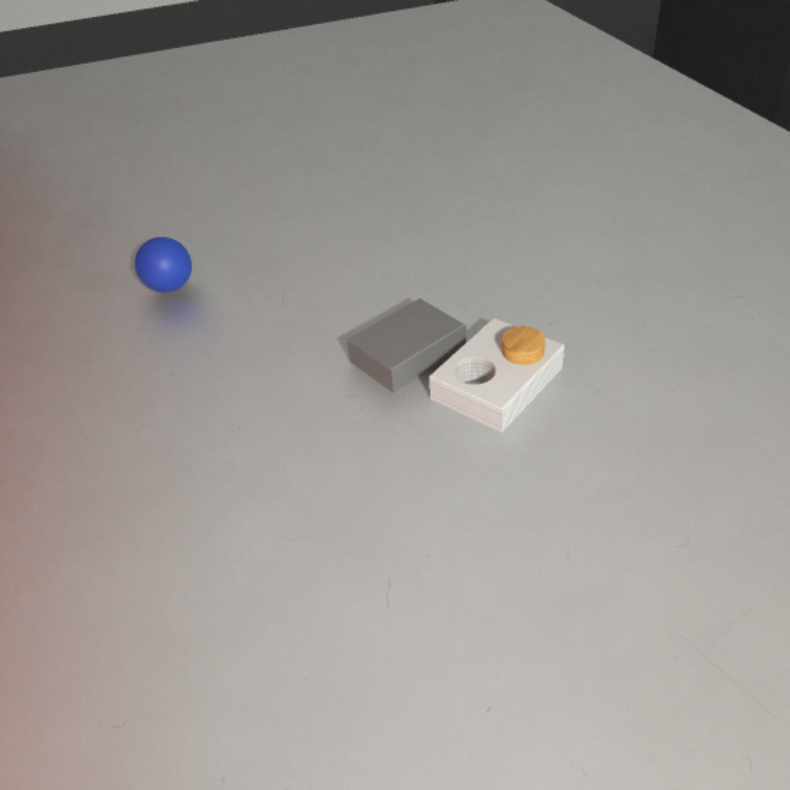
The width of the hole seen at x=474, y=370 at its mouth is 1.2 inches.
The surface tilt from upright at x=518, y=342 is 90 deg.
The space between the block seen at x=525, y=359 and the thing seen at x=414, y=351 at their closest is 0.5 inches.
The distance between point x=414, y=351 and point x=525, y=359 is 3.1 inches.
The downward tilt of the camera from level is 42 deg.
